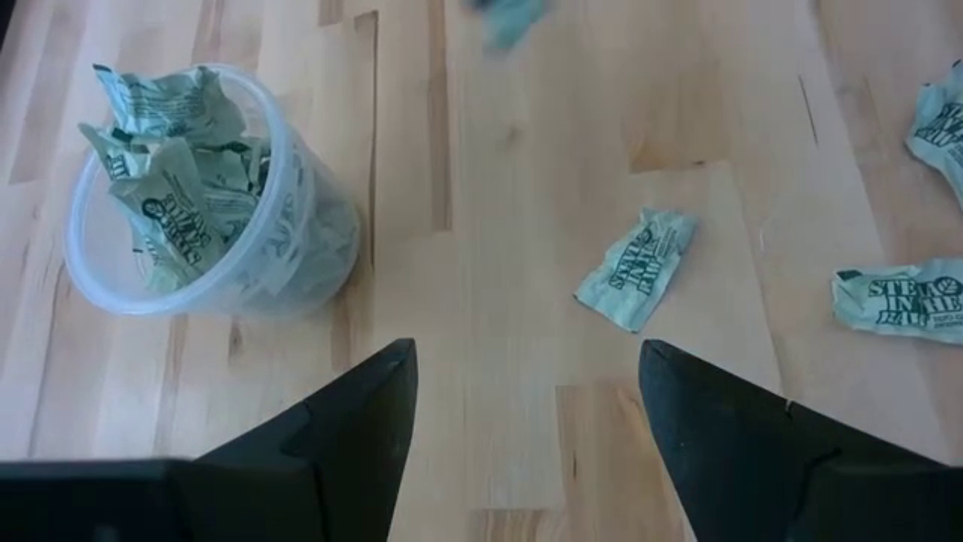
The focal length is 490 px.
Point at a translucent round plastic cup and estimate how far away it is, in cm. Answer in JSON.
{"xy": [282, 270], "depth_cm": 19.7}
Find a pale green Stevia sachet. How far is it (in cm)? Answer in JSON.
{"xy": [900, 300], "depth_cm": 17.5}
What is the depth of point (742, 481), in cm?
7.0
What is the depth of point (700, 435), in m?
0.081
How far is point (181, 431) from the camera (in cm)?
25.7
